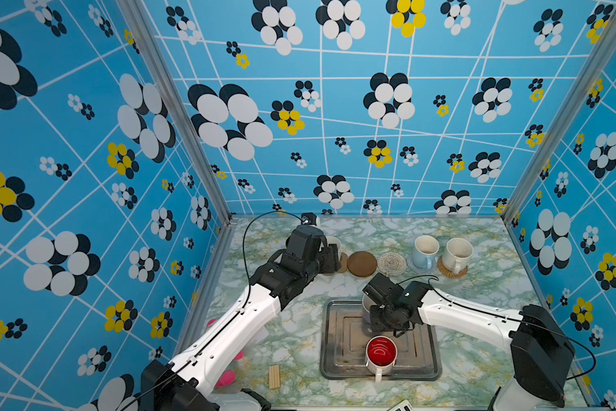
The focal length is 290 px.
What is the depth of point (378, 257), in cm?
109.5
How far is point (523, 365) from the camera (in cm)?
45.7
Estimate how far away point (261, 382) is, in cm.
82.7
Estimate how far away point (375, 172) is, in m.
1.110
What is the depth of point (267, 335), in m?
0.911
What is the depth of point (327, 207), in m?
1.240
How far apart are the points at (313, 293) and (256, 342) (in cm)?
23.7
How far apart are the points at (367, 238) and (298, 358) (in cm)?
51.5
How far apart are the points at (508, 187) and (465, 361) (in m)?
0.688
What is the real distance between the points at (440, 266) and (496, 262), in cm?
21.2
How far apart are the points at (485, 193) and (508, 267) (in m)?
0.312
